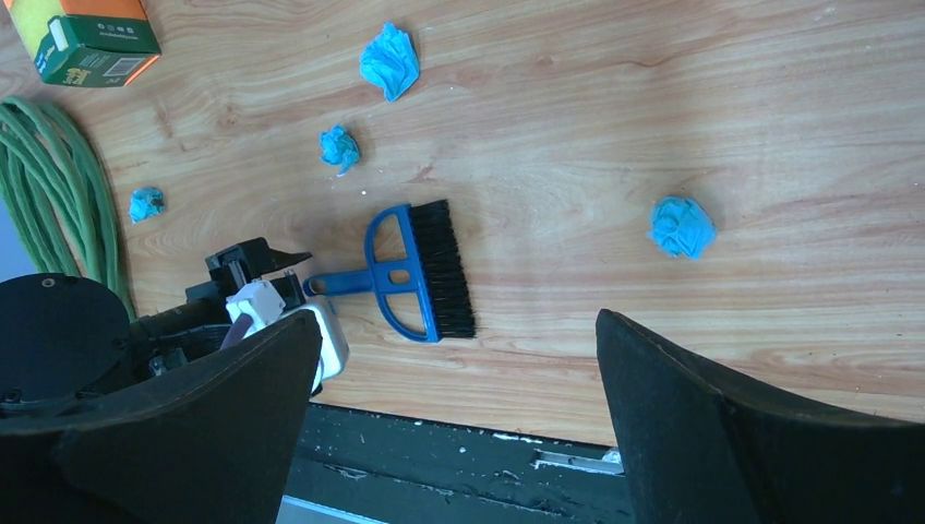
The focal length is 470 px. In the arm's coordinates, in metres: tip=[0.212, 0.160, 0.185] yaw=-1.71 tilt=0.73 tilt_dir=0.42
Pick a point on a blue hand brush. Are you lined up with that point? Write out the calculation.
Blue hand brush: pixel (432, 264)
Where the gripper would land if lowered vertically: (568, 218)
Gap right in the image ~ -0.098 m
Gap up in the image ~ -0.042 m
Image right, in the arm's axes = (cos(yaw), sin(yaw)) = (cos(-1.71), sin(-1.71)) = (-0.139, -0.990)
Image up, in the arm's axes = (-sin(yaw), cos(yaw)) = (0.990, -0.139)
Move = gap right * image right + gap up * image up = -0.098 * (-0.139, -0.990) + (-0.042) * (0.990, -0.139) = (-0.028, 0.103) m
Goal = tip + move = (0.212, 0.160) + (-0.028, 0.103) = (0.184, 0.263) m
Distance to move = sqrt((-0.028)**2 + 0.103**2) = 0.107 m
Lined up (within 0.02 m)? 0.107 >= 0.02, so no
